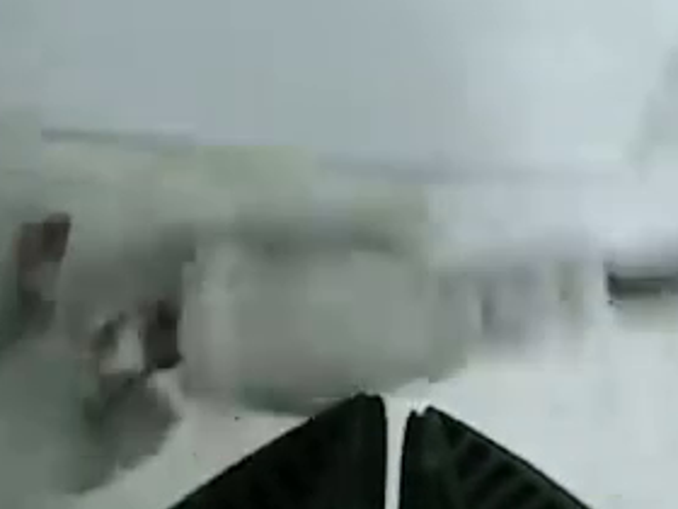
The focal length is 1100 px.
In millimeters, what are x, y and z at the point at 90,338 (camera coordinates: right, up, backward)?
(-28, -10, -129)

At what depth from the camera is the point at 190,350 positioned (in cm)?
12.8

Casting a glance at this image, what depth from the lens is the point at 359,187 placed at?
11.3 centimetres

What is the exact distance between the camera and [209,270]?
122 mm

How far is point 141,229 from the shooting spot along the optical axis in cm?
11.9

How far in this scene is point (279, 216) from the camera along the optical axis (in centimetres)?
11.7

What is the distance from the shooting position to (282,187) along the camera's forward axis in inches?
4.52

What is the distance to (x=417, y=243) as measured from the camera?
11.7 cm

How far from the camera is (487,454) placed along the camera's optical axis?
0.118 meters

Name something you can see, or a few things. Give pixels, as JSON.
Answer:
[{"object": "small white two-prong plug", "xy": [320, 326]}, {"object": "white socket block", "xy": [257, 32]}]

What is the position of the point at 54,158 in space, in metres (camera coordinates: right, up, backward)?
(-0.029, 0.010, -0.114)
